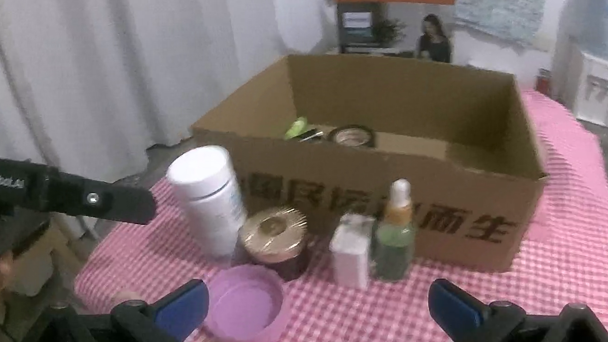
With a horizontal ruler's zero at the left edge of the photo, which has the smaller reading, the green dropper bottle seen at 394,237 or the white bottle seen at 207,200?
the white bottle
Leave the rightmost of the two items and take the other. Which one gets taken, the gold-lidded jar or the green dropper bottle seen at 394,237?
the gold-lidded jar
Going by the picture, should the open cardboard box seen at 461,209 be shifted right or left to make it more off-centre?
right
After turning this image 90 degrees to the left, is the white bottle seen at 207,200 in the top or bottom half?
bottom
